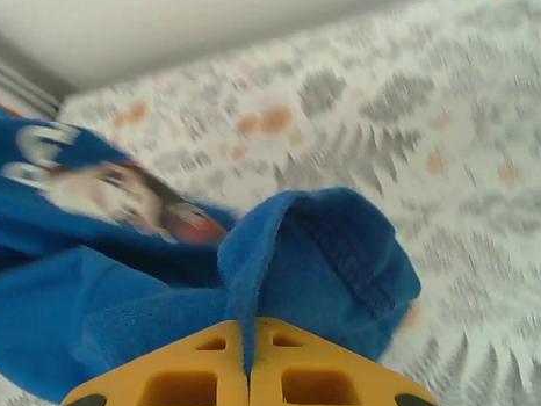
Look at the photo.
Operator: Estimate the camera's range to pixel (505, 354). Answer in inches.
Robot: Depth: 12.9 inches.
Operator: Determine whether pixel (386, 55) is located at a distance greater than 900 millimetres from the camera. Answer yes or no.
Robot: no
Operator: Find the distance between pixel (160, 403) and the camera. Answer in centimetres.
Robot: About 7.4 centimetres from the camera.
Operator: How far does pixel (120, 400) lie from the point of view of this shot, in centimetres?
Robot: 6.3 centimetres from the camera.
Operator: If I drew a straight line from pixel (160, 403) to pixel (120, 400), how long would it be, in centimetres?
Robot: Around 1.2 centimetres, point to point.
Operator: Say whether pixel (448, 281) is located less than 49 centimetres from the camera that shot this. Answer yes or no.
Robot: yes
